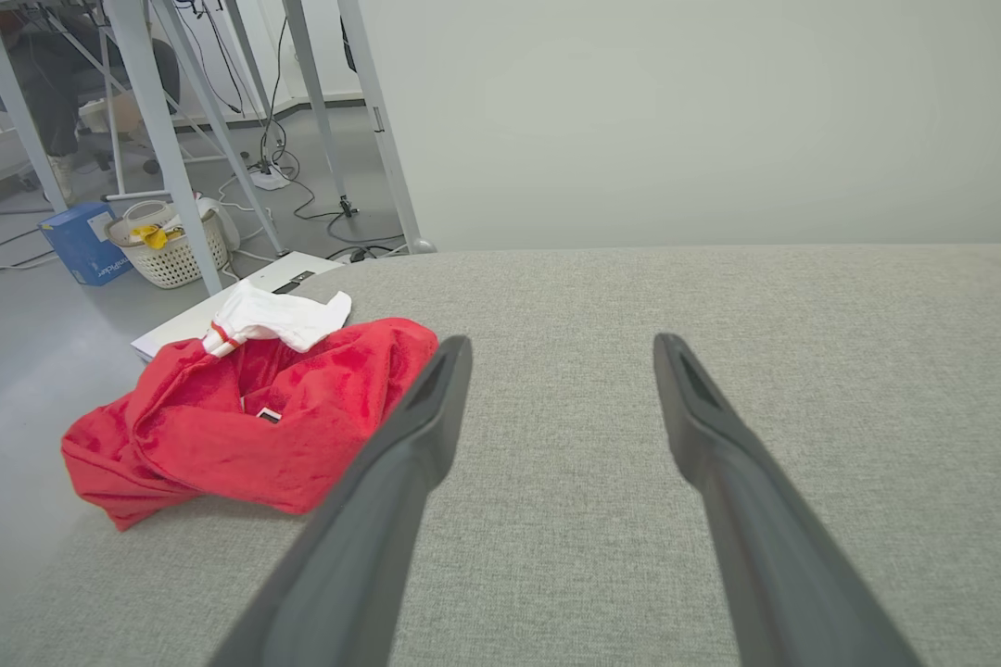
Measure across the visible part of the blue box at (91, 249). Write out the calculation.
Real size: about 19.5 cm
Edge pixels: (70, 209), (109, 281)
Size in pixels = sqrt((109 - 70)^2 + (281 - 209)^2) = 82 px
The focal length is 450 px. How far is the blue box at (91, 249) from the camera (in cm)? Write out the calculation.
Depth = focal length * real size / size in pixels = 450 * 19.5 / 82 = 107.0 cm
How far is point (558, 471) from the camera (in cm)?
23.8
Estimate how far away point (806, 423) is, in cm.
24.6
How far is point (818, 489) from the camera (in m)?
0.217
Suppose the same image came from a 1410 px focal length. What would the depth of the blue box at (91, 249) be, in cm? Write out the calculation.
Depth = focal length * real size / size in pixels = 1410 * 19.5 / 82 = 335.3 cm
